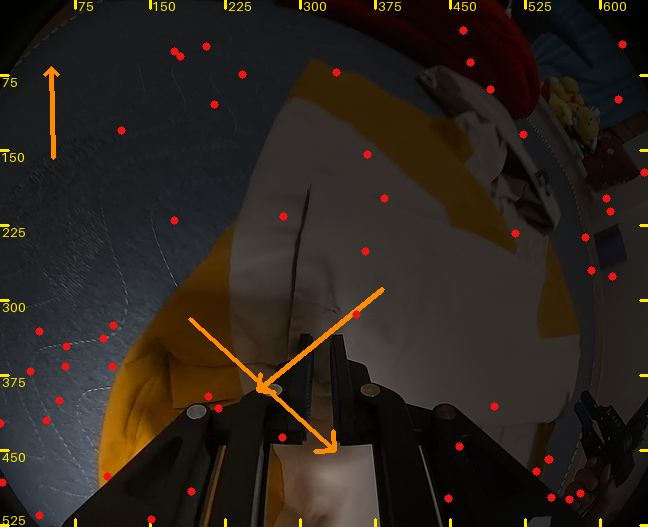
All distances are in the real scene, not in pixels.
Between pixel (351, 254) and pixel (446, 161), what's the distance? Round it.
~0.16 m

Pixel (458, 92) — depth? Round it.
~0.27 m

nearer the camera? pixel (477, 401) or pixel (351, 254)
Pixel (351, 254)

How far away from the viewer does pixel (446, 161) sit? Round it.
~0.21 m

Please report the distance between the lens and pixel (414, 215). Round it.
~0.17 m

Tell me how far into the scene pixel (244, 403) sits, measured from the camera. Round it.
~0.07 m

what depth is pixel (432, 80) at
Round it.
~0.30 m

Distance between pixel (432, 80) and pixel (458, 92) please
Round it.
~0.06 m

